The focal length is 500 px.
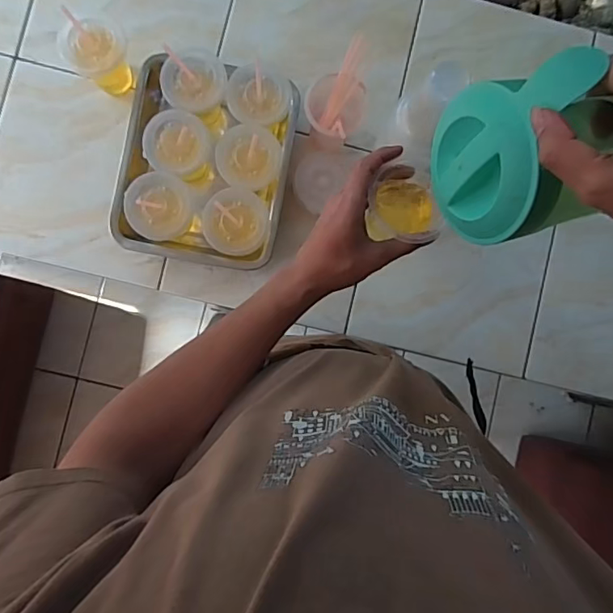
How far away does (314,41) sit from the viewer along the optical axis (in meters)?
0.829

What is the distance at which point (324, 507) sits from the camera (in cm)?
25.3

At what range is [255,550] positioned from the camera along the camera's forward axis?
230 millimetres

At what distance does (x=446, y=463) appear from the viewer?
33.7cm

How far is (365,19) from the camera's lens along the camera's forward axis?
82.1 cm

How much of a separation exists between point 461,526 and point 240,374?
9.43 inches

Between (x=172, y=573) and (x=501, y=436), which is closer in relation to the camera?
(x=172, y=573)

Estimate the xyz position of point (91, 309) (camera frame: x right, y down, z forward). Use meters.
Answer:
(-0.605, 0.008, 1.415)

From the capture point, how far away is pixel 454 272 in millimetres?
816

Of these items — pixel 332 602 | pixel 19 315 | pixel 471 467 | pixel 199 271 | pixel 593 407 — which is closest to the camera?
pixel 332 602

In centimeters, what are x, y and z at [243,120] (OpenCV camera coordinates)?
(-9.0, -26.2, 71.0)

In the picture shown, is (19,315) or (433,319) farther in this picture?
(19,315)

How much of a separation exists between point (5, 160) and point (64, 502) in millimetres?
652

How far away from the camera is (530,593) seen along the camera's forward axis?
9.55 inches

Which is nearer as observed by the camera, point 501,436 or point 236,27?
point 236,27

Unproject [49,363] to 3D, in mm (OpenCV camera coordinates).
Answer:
(-721, 160, 1412)

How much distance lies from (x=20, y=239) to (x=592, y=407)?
1.517 metres

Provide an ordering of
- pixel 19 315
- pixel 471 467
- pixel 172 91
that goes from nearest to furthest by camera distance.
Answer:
pixel 471 467, pixel 172 91, pixel 19 315

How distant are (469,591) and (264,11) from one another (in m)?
0.856

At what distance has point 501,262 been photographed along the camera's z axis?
81.7 centimetres

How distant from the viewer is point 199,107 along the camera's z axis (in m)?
0.700

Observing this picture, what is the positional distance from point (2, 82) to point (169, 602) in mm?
844

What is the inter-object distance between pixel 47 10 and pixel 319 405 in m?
0.793
